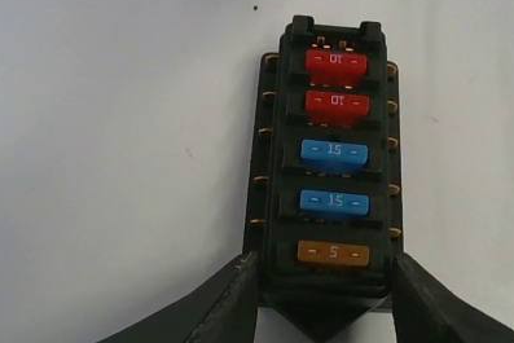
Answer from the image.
[INFO] object length the fuse box at (323, 227) (centimeters): 10.2
[INFO] the fuse box at (323, 227) real width (centimeters): 4.8
